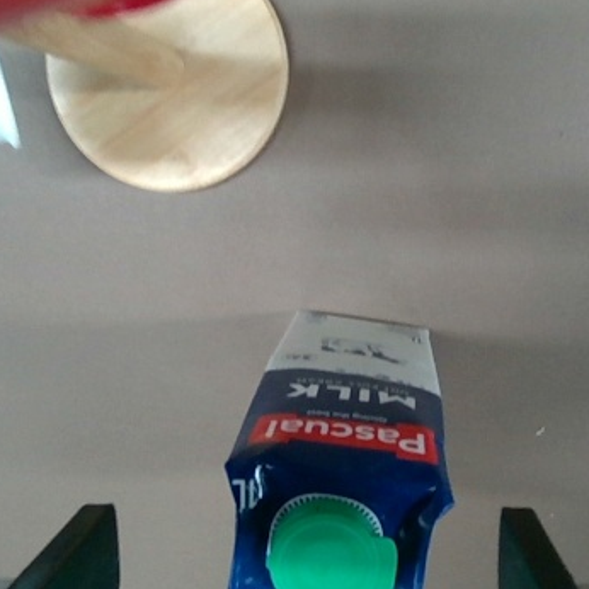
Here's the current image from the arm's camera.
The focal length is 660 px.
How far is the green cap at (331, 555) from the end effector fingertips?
18 mm.

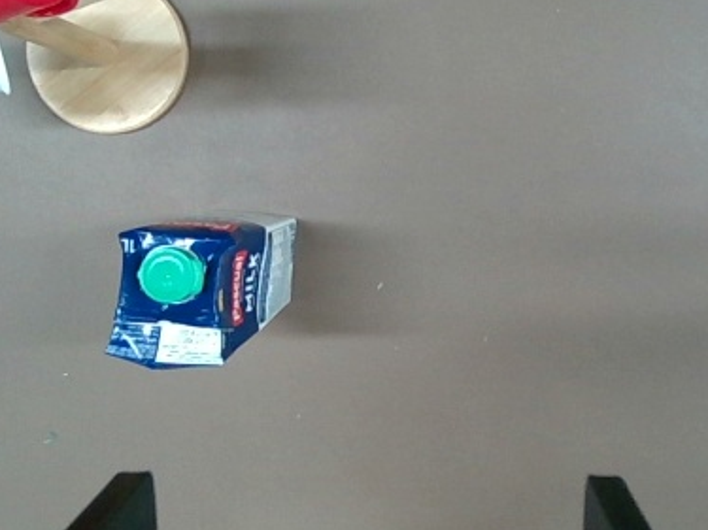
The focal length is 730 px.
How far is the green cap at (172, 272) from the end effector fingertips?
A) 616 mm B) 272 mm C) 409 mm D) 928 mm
B

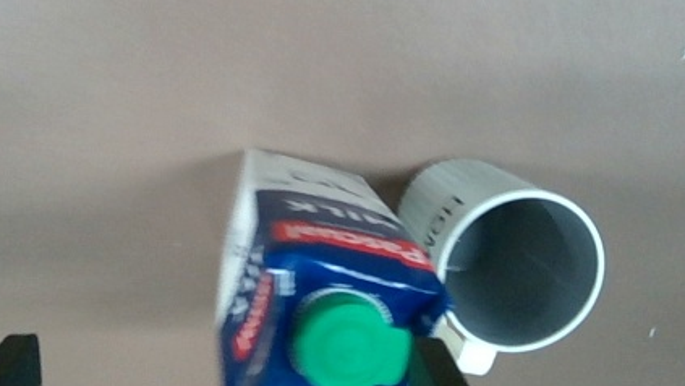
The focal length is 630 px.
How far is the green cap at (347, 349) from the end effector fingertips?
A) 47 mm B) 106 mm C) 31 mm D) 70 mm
A

